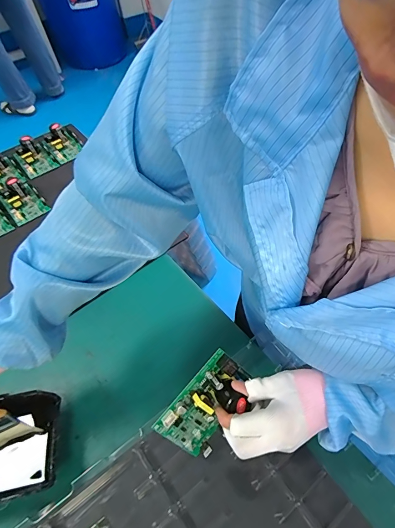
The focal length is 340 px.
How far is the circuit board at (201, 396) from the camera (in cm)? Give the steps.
Edges: (239, 365), (172, 442)
Actual size: about 11.2 cm
Apparent size = sqrt((239 - 172)^2 + (442 - 365)^2) = 102 px
Distance from the camera = focal length * actual size / apparent size = 340 * 11.2 / 102 = 37.3 cm
